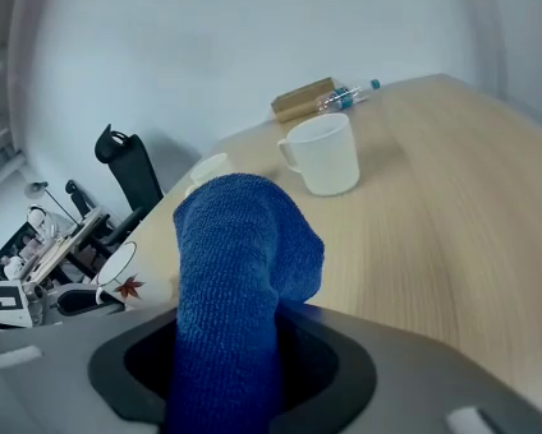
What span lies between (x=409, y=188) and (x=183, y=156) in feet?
3.753

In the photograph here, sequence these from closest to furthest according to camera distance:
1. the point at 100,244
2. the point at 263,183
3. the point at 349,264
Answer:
the point at 263,183 → the point at 349,264 → the point at 100,244

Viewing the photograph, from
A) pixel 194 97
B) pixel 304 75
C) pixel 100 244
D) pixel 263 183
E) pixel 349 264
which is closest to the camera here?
pixel 263 183

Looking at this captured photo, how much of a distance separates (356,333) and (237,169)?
51.2 cm

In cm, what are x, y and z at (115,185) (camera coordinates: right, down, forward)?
(-151.1, -29.7, 149.3)

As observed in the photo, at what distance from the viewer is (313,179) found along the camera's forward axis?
28.3 centimetres

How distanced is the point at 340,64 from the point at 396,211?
635mm

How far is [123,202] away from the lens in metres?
1.665

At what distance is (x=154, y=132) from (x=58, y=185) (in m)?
3.073

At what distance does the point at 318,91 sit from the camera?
22.68 inches

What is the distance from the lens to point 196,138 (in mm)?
947

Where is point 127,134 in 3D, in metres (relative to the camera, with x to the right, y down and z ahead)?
(-0.964, -0.563, 1.011)

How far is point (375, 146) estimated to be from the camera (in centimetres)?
33.7

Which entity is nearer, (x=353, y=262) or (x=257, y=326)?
(x=257, y=326)

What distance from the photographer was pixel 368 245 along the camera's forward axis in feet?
0.691

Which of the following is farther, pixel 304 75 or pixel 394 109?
pixel 304 75

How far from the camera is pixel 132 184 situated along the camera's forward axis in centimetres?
95.4

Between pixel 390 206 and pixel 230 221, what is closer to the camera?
pixel 230 221

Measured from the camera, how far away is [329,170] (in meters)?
0.261

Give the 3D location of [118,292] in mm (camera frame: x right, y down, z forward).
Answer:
(-194, 104, 194)

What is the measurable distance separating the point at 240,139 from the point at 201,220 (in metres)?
0.745

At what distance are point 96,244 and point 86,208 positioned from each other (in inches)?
65.23

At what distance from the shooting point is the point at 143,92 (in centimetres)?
77.8
